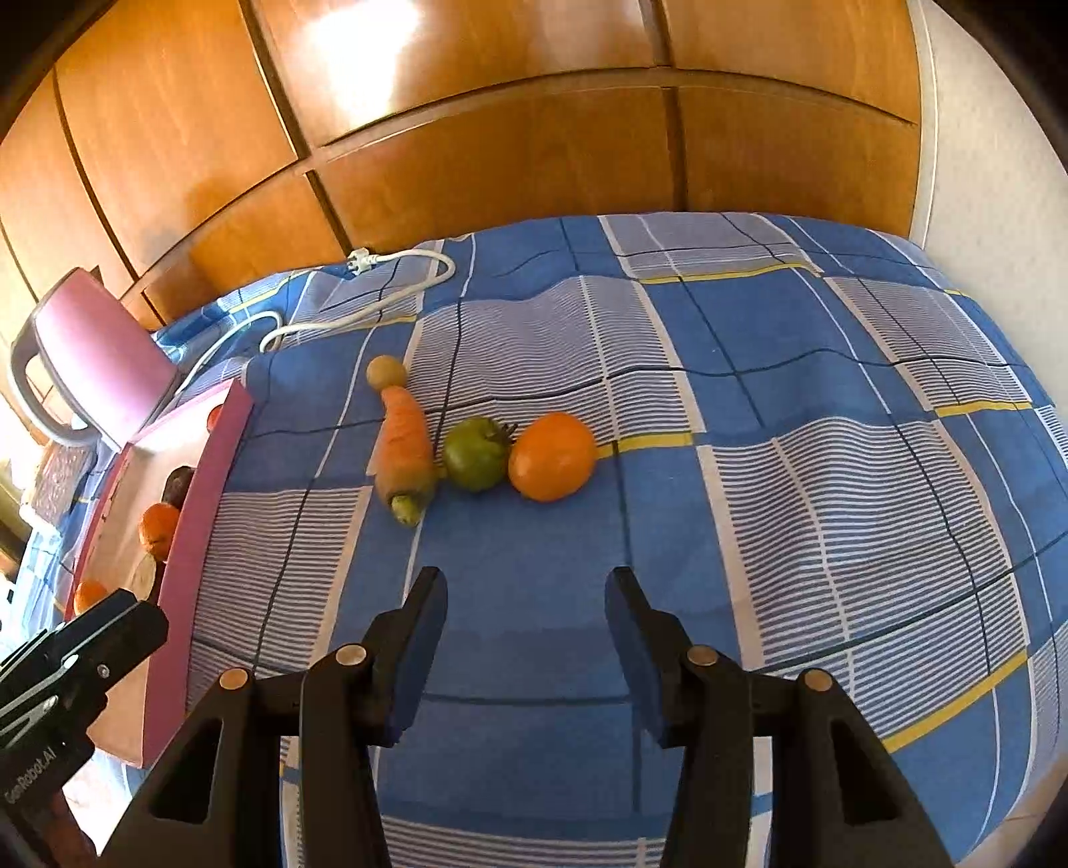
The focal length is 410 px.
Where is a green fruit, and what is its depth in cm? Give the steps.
Pixel: (474, 453)
Opposite edges: (471, 492), (480, 417)
Span in pixels = √((480 - 471)² + (492 - 417)²) = 76 px
Real span ≈ 3.3 cm
Distance = focal length · real span / span in pixels = 410 · 3.3 / 76 = 17.8 cm
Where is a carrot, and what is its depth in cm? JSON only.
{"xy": [402, 445], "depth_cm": 18.3}
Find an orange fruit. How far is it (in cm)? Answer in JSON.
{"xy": [553, 455], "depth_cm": 16.5}
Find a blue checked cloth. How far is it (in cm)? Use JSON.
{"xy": [767, 414], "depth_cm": 17.8}
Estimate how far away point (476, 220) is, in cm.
38.9
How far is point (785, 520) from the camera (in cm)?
14.1
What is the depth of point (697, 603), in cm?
13.3
